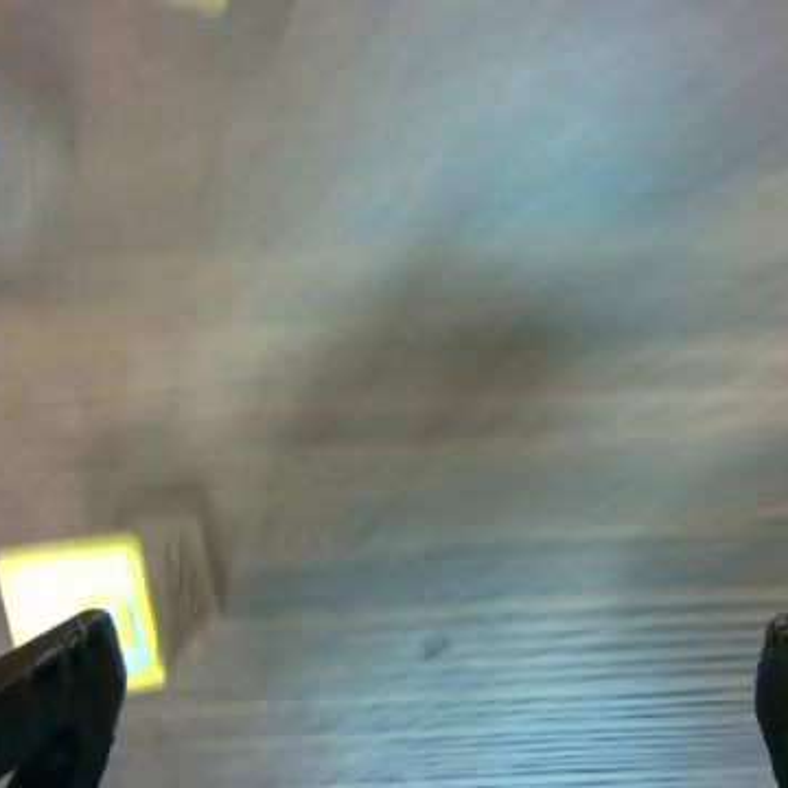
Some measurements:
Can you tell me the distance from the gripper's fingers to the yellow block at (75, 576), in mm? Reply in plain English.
The straight-line distance between the gripper tips and the yellow block at (75, 576) is 82 mm.
